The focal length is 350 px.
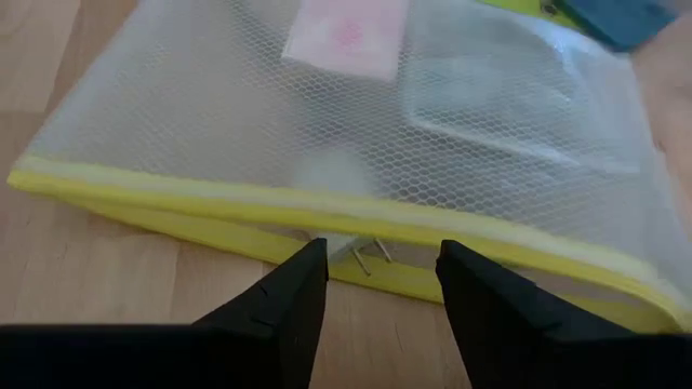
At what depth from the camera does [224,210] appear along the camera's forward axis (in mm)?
148

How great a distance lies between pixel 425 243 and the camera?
0.444ft

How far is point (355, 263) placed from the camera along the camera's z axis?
178 millimetres

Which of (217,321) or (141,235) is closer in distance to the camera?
(217,321)

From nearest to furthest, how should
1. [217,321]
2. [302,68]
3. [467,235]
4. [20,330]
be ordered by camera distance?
1. [20,330]
2. [217,321]
3. [467,235]
4. [302,68]

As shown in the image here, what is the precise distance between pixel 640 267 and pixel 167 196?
19.7 cm

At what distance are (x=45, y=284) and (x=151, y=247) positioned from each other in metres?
0.049

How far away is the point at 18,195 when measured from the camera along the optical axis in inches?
7.16

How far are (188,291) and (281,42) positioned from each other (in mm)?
151

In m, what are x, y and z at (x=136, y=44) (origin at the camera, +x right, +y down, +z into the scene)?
(-0.122, -0.087, 0.201)

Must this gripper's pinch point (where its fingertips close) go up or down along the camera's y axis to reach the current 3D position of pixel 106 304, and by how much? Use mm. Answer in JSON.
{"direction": "down", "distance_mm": 33}

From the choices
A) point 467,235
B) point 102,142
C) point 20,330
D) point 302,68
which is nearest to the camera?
point 20,330

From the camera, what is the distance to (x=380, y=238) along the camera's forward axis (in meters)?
0.138

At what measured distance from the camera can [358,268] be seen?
0.583ft

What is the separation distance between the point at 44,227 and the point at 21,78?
0.332ft

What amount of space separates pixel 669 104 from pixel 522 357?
0.949 feet

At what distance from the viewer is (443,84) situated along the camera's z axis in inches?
7.75

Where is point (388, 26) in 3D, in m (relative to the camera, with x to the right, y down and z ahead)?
(0.025, -0.107, 0.221)

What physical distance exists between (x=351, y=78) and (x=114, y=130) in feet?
0.409

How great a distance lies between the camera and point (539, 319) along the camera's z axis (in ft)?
0.201

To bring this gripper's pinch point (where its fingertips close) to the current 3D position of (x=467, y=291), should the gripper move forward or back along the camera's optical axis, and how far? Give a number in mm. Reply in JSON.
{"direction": "back", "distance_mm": 25}

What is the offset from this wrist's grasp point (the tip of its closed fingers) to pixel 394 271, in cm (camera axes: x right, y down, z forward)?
(1.3, 2.0, 6.9)

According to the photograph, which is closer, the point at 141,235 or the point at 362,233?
the point at 362,233

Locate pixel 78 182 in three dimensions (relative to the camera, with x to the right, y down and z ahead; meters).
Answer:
(-0.118, -0.006, 0.152)

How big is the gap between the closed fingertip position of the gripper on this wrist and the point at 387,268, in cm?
7.2

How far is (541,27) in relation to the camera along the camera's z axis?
0.240 m

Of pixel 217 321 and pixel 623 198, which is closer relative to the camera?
pixel 217 321
